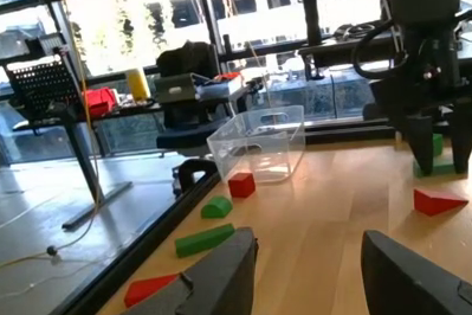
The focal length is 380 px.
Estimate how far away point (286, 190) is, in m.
0.601
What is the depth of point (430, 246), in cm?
40.1
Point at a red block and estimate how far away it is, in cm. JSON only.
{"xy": [432, 201], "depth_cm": 46.1}
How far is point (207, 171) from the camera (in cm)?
70.2
